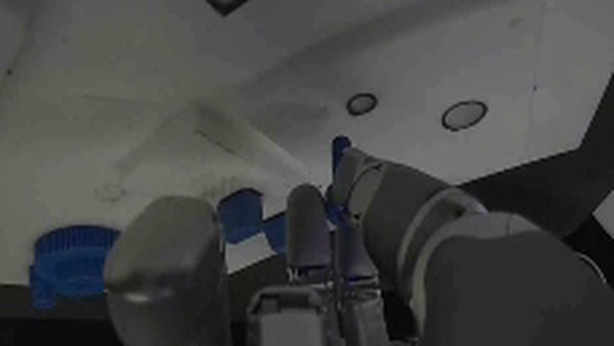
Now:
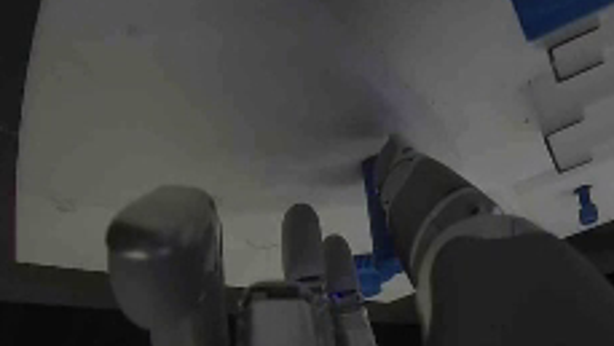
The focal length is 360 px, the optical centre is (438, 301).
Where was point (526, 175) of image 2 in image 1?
[239, 68]
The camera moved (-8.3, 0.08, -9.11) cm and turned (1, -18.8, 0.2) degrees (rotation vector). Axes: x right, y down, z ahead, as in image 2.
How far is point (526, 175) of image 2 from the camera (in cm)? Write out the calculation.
Same point in image 1: (239, 68)
Lens distortion: too large to triangulate
Estimated depth ≈ 20.6 cm
